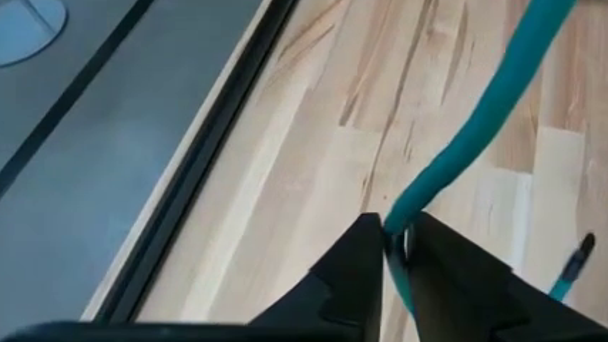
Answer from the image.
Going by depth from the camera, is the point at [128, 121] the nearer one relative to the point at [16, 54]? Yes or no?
Yes

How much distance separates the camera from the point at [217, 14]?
1.8 m

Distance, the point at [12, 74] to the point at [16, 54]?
0.1 m

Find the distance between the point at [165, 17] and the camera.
1.8 m

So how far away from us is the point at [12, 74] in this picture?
1.8 m

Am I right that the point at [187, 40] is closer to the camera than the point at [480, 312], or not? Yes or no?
No

